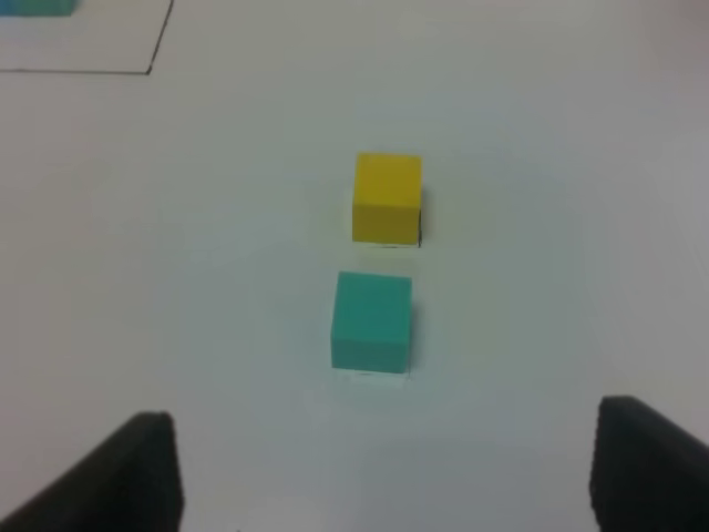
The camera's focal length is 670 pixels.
Input: what depth is the teal-green cube at pixel (372, 320) at
Reply in plain English.
Output: Somewhere near 35.3cm.
Input: what depth is the spot at pixel (505, 456) at
Reply in plain English.
Output: Somewhere near 35.1cm.
Input: what depth is the spot at pixel (449, 430) at
Reply in plain English.
Output: Somewhere near 35.8cm.
Input: what depth is the spot at pixel (442, 169) at
Reply in plain English.
Output: Somewhere near 46.4cm.
Input: what depth is the spot at pixel (501, 333) at
Reply in plain English.
Output: Somewhere near 39.2cm.
Input: what depth is the spot at pixel (213, 77) at
Reply in plain English.
Output: Somewhere near 50.8cm.
Input: Tell me the distance from the viewpoint to the spot at pixel (460, 190). Reply in plain English.
Output: The spot at pixel (460, 190) sits about 45.4cm away.
